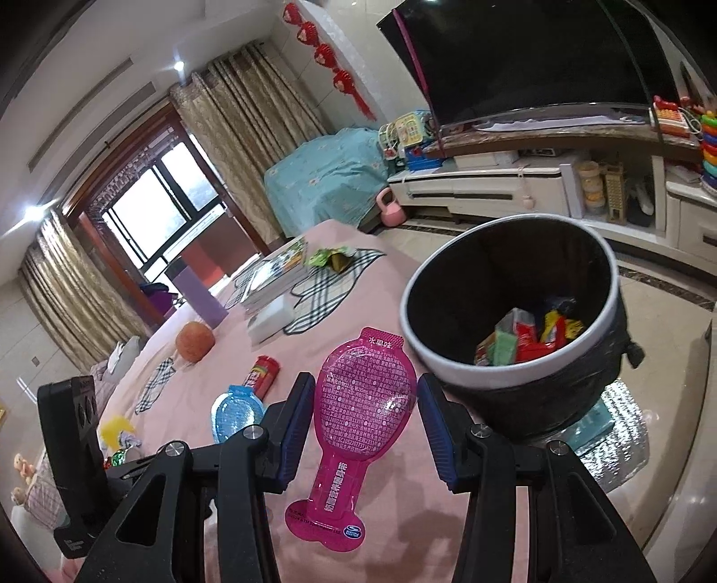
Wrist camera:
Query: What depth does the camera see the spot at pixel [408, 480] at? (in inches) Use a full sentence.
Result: The spot at pixel [408, 480] appears at a camera distance of 6.1 inches.
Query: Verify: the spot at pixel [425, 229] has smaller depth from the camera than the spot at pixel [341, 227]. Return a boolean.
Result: False
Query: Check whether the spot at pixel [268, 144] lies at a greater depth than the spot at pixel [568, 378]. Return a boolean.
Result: True
